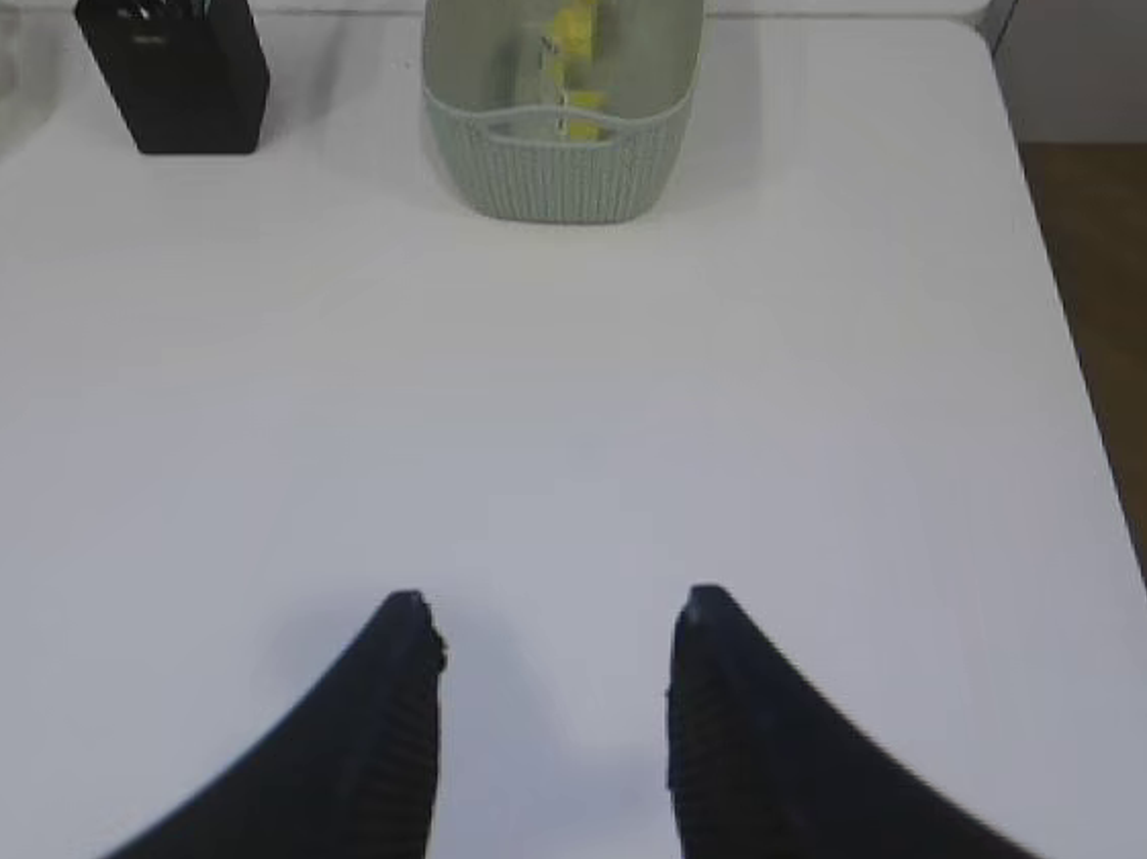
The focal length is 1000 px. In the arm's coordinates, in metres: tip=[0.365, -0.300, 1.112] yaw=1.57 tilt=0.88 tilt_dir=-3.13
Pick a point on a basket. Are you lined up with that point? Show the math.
Basket: pixel (559, 148)
Spot straight below the gripper: (553, 818)
Error right in the picture ≈ 0.009 m
Error up in the picture ≈ 0.324 m
Picture right, in the arm's axes = (cos(yaw), sin(yaw)) = (cos(1.57), sin(1.57)) = (0.001, 1.000)
Picture up, in the arm's axes = (-sin(yaw), cos(yaw)) = (-1.000, 0.001)
Move = error right × picture right + error up × picture up = 0.009 × (0.001, 1.000) + 0.324 × (-1.000, 0.001) = (-0.324, 0.009) m
New position = tip + move = (0.365, -0.300) + (-0.324, 0.009) = (0.041, -0.291) m
Distance to move = √((-0.324)² + 0.009²) = 0.324 m
Lined up (within 0.02 m)? 0.324 ≥ 0.02, so no
